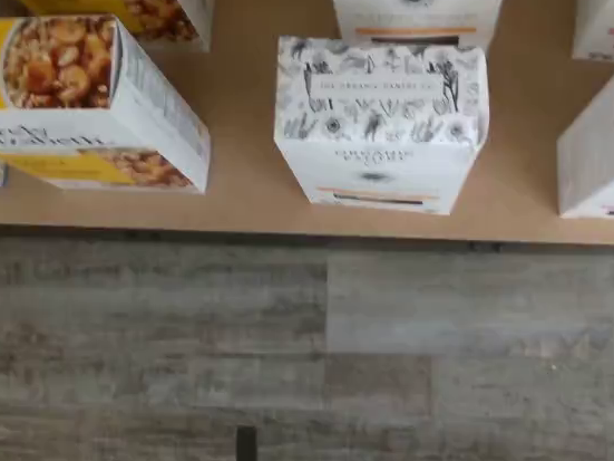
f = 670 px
Q1. If you stretched a string from the point at (174, 450) straight to the point at (152, 403), how long would it be? A rough figure will do.
A1. 2 inches

Q2. The point at (147, 252) closer than 57 inches to the lens?
A: No
B: Yes
A2. B

Q3. Is the point at (174, 450) further back in the scene than the point at (290, 134)?
A: No
B: Yes
A3. B

